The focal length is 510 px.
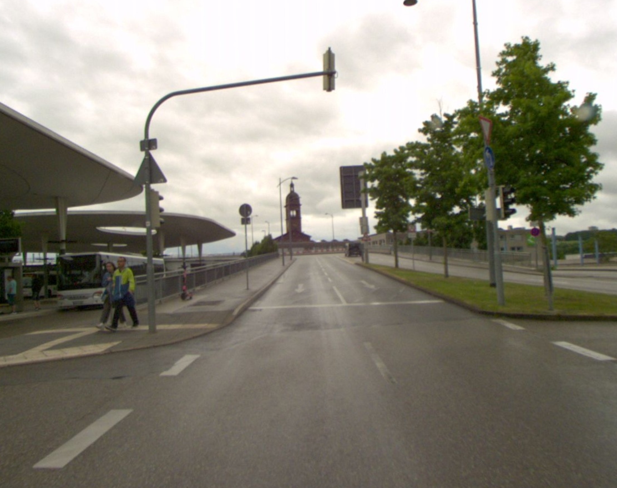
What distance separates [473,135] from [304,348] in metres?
8.87

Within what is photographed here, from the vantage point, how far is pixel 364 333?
10.5m

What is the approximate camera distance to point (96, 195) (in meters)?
30.5

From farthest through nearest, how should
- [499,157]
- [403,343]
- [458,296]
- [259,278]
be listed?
[259,278], [458,296], [499,157], [403,343]

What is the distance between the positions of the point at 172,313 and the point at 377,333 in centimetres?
649

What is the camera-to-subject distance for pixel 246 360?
8.35m

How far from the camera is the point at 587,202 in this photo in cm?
1487

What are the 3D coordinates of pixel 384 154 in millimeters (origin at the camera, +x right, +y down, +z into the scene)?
(4946, -5837, 33534)

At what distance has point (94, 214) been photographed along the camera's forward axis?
1700 inches

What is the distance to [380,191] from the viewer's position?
109 ft

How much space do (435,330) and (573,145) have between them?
846 cm

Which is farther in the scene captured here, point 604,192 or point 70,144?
point 70,144

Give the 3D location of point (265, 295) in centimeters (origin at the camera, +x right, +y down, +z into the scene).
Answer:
(-182, 213, 2098)

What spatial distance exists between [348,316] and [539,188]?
267 inches

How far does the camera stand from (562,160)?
14.7 metres

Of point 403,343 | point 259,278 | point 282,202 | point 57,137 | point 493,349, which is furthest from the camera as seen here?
point 282,202

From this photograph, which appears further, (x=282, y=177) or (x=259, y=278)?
(x=282, y=177)

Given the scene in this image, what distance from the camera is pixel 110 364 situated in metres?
8.24

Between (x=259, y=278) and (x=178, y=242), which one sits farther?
(x=178, y=242)

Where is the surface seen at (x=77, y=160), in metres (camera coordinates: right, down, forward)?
(-10.85, -3.92, 23.46)

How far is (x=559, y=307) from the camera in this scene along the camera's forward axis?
43.8 ft

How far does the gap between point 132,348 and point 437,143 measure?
1809 cm

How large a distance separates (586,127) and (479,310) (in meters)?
6.23
